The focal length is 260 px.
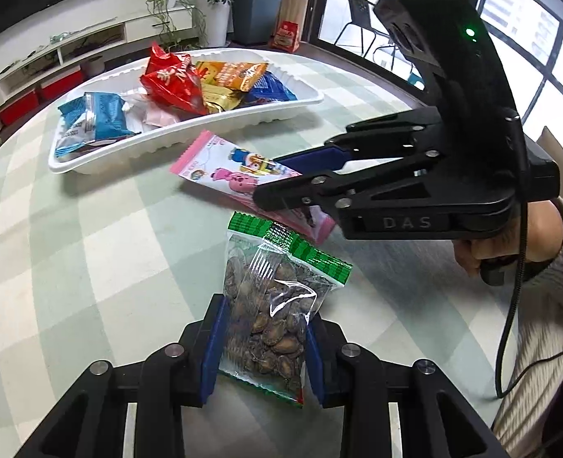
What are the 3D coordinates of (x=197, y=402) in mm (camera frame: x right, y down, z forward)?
(-25, 53, 61)

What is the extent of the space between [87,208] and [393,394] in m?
0.234

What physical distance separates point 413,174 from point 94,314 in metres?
0.201

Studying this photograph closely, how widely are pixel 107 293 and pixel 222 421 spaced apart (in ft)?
0.351

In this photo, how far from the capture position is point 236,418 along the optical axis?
4.24 inches

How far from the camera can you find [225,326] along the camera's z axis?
0.333 ft

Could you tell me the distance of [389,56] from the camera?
2137mm

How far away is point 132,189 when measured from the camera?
0.185 meters

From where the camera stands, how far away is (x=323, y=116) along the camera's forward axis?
0.299 m

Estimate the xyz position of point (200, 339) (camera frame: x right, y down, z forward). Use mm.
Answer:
(-29, 40, 82)

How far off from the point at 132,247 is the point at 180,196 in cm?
5.6

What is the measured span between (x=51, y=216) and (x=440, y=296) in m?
0.337

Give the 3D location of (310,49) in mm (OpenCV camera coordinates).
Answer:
(350, -1910, 2206)

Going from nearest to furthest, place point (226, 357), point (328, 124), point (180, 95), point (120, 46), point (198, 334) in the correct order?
point (198, 334) < point (226, 357) < point (180, 95) < point (328, 124) < point (120, 46)

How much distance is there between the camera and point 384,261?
0.598 ft

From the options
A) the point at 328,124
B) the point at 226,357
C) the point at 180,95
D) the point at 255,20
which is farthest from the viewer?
the point at 255,20

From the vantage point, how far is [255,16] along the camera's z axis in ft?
5.495

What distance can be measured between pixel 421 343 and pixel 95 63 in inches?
90.63

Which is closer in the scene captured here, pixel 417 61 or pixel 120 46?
pixel 417 61

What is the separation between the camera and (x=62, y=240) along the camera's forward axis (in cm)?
14.5

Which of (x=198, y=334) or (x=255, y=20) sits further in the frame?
(x=255, y=20)

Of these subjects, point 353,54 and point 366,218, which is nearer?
point 366,218

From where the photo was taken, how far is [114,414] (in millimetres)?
47
